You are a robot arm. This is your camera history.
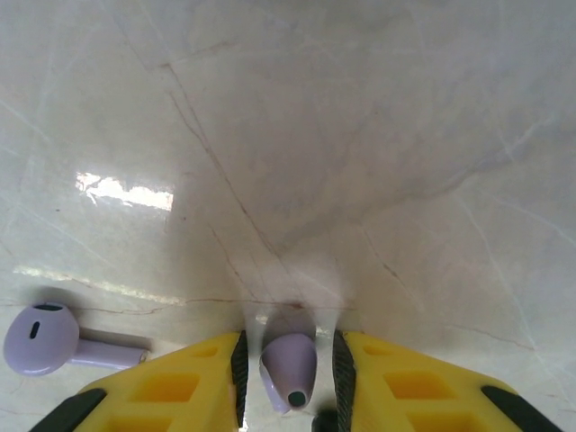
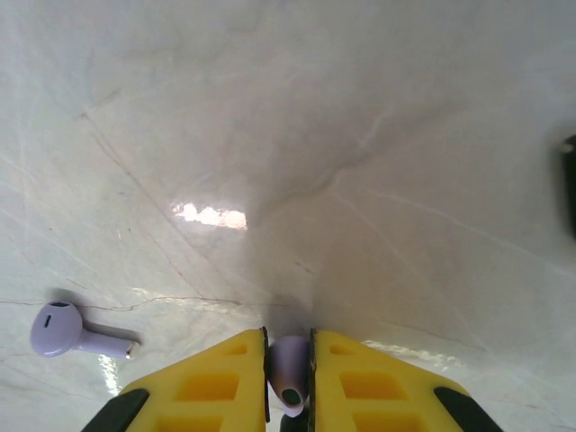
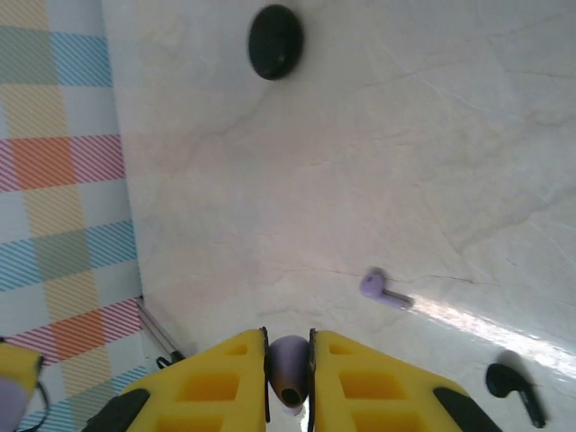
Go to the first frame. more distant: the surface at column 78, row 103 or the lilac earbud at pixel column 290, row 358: the lilac earbud at pixel column 290, row 358
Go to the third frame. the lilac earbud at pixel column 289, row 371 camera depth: 82 mm
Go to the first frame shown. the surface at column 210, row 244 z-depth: 76 mm
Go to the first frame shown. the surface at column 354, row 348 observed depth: 78 mm
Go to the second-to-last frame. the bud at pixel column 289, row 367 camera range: 82 mm
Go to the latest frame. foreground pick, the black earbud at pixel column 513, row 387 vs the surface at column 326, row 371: the surface at column 326, row 371
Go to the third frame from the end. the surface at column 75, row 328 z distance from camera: 86 mm
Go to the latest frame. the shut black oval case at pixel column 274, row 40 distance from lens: 241 mm
